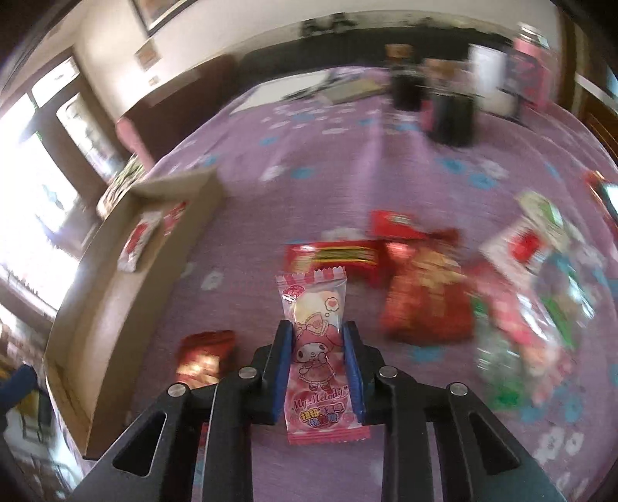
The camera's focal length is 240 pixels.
### Guess how far the surface at column 257, row 282 is from the lens.
The surface at column 257, row 282 sits about 0.164 meters away.

### So how far away from us is the surface at column 314, row 170 in this picture?
Depth: 0.215 meters.

### How much distance separates the camera from the surface at column 502, row 168?
That's 0.164 meters.

### Which sits closer to the camera, the surface at column 340, row 268 or the surface at column 504, row 151, in this frame?
The surface at column 340, row 268 is in front.

### How far does the camera sit from the purple tablecloth seen at column 270, row 162?
Its depth is about 0.244 meters.

